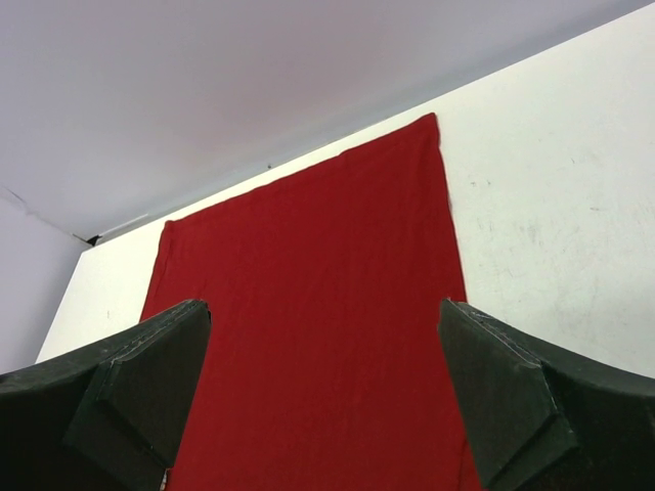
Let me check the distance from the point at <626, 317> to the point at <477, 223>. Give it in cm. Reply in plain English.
approx 15 cm
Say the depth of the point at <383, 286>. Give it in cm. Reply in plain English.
That's 42 cm.
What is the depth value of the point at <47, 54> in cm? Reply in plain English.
Approximately 54 cm.
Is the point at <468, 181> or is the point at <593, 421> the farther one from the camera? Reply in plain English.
Probably the point at <468, 181>.
